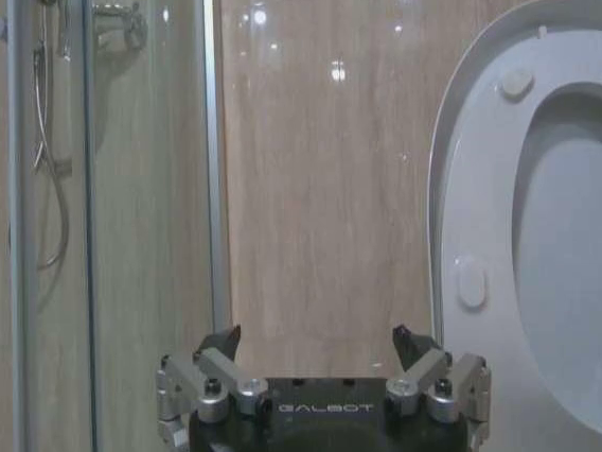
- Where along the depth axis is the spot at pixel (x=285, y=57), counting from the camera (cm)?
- 84 cm
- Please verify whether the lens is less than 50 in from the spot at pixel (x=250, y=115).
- yes
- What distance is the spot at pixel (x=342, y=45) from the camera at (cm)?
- 81 cm
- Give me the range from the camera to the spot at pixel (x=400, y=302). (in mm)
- 740 mm
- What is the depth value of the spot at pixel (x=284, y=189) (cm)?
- 81 cm
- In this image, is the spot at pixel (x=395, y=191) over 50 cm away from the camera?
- yes
